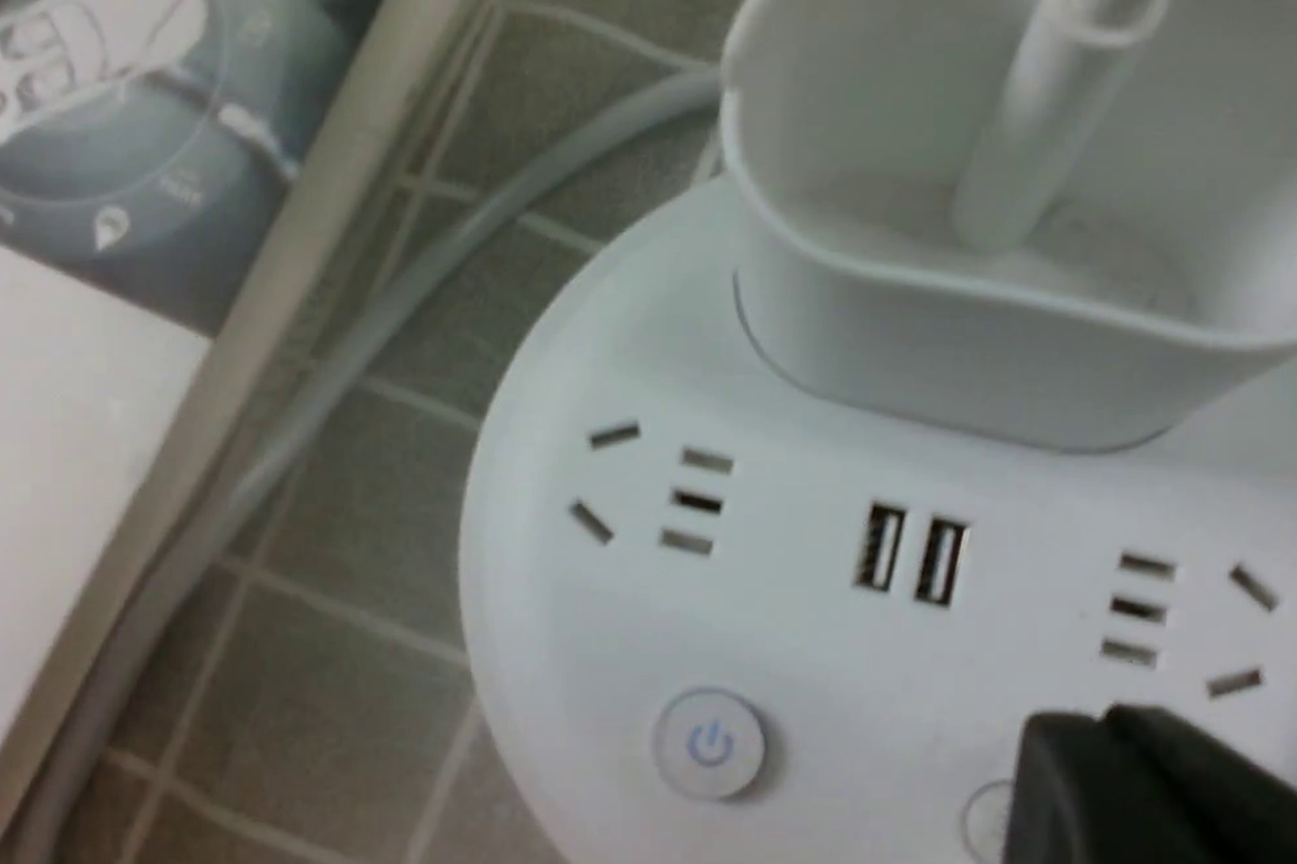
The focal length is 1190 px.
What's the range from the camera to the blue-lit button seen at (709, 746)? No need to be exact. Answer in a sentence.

Its depth is about 17 cm.

